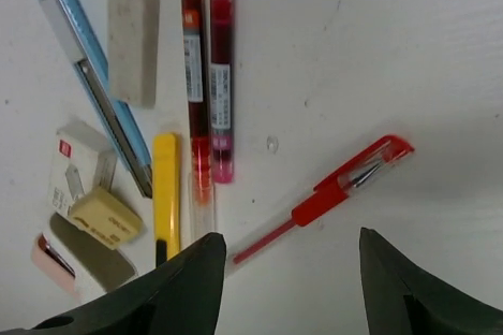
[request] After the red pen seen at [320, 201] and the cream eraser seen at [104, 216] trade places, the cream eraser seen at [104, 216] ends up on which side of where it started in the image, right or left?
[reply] right
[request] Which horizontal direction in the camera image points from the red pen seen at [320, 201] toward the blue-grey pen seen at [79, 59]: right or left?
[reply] left
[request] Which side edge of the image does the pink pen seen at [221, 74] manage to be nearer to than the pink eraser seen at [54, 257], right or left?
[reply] right
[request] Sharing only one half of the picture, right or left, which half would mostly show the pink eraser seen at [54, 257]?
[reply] left
